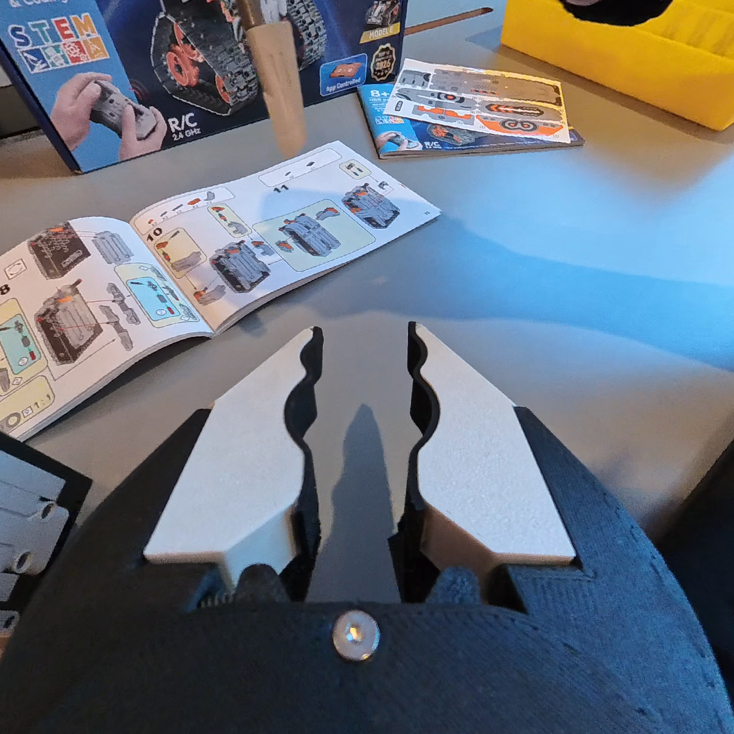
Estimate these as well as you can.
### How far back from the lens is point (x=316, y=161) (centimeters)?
32

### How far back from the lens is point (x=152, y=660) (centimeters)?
5

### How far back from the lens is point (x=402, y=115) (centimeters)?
35

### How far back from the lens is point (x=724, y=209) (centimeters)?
30

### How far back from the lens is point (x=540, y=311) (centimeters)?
24

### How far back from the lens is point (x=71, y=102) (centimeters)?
27

